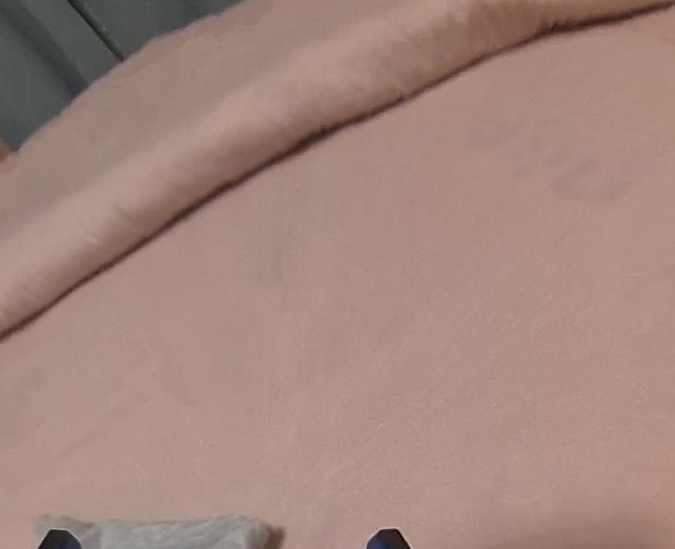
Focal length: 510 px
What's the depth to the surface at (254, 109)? Approximately 41.8 centimetres.
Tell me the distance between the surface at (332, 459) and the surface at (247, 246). approx 19.7 centimetres
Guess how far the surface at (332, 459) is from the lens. Its depth is about 20.8 centimetres.
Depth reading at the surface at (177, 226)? I'd say 44.1 centimetres.
